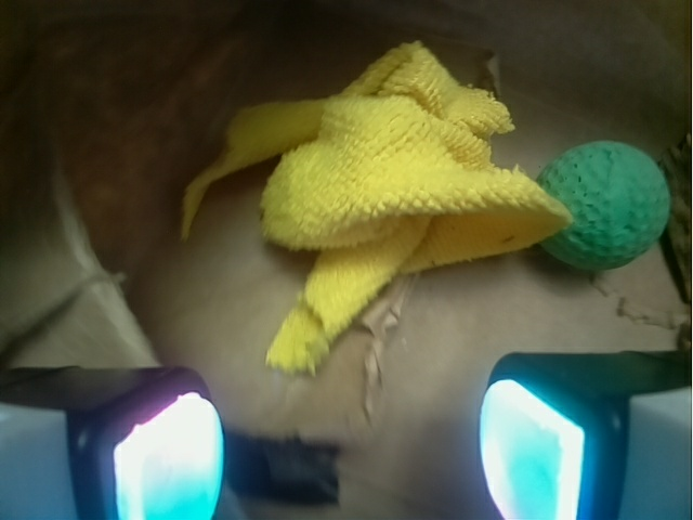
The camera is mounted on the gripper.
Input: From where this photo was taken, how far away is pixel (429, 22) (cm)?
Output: I'd say 14 centimeters.
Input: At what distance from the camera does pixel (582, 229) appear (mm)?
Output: Roughly 100 millimeters.
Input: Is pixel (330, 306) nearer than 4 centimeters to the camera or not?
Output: No
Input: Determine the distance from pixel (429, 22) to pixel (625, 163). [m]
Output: My estimate is 0.09 meters.
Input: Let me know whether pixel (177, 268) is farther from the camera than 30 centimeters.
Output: No
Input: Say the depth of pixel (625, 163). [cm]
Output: Maybe 10 centimeters.
